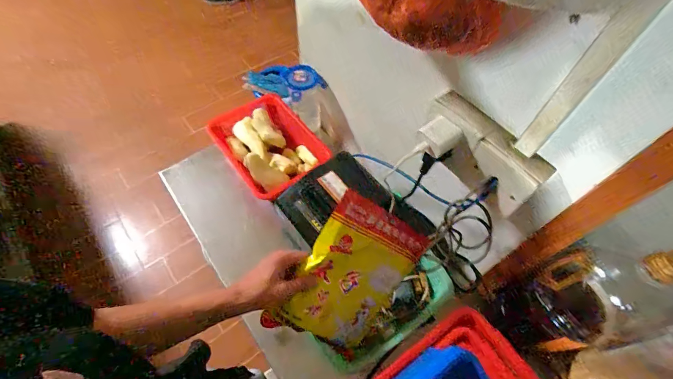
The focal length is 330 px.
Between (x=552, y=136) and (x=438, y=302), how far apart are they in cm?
34.9

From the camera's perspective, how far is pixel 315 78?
0.720m

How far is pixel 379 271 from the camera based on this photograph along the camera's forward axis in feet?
1.710

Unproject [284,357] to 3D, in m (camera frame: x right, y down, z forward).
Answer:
(-0.096, 0.309, 0.608)

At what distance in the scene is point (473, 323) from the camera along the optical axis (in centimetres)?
52.6

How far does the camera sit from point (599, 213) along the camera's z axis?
0.374 meters

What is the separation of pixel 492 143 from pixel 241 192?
0.524 meters

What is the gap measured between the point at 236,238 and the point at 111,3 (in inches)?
18.26

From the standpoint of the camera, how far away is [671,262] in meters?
0.339

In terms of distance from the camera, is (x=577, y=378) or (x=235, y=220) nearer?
(x=577, y=378)

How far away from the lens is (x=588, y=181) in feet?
1.193

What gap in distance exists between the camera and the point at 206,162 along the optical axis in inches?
31.50

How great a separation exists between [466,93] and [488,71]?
4.5cm

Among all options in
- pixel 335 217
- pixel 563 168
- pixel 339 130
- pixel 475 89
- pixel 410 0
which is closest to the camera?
pixel 410 0

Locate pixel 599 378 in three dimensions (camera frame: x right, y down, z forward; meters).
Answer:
(0.409, 0.294, 0.508)

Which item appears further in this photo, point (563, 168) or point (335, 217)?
point (335, 217)

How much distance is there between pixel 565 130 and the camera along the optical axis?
35.2 cm

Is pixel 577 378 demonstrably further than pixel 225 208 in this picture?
No

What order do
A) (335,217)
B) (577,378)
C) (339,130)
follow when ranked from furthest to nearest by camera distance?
(339,130), (577,378), (335,217)

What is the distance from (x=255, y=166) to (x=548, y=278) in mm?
573

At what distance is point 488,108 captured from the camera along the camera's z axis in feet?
1.386

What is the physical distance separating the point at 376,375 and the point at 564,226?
1.130 ft

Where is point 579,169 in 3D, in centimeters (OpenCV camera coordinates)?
(27.2, -2.3, 36.3)
